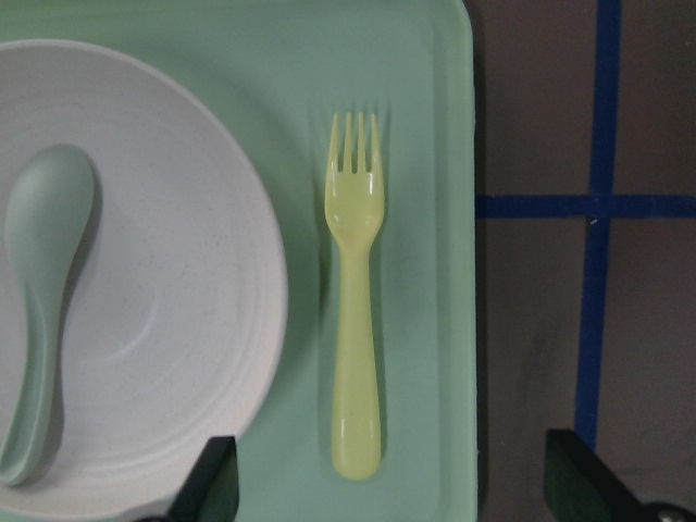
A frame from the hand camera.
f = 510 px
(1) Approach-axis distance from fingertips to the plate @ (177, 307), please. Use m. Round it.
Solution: 0.06 m from the fingertips.
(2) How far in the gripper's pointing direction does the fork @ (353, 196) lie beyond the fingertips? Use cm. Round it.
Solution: Estimated 6 cm.
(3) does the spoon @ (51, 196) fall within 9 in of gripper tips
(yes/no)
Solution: yes
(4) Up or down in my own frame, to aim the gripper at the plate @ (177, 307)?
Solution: For pointing at the plate @ (177, 307), the required vertical shift in the end effector's frame is up.
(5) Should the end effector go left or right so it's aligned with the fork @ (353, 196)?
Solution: Left, no doubt.
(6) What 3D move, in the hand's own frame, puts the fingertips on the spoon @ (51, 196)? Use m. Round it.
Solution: Move 0.14 m to the left, 0.08 m up and 0.06 m forward.
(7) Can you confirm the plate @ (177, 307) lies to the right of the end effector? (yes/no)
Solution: no
